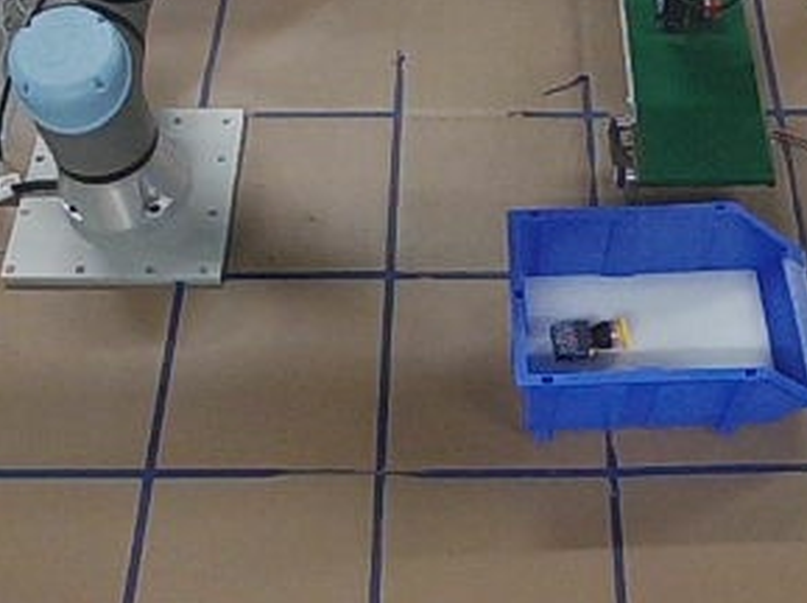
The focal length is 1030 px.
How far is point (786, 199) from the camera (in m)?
1.22
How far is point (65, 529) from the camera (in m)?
1.03
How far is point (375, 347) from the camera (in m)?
1.14
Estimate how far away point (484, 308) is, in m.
1.15
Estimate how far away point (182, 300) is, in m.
1.17
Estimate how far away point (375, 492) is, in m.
1.05
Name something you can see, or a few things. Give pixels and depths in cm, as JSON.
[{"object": "yellow push button", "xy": [571, 339], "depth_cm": 107.3}, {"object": "white foam pad right bin", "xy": [679, 322], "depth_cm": 111.2}]
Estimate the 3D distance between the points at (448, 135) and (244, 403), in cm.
42.2
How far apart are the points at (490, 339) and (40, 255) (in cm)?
52.4
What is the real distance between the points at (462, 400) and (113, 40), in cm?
51.2
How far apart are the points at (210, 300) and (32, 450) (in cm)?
24.5
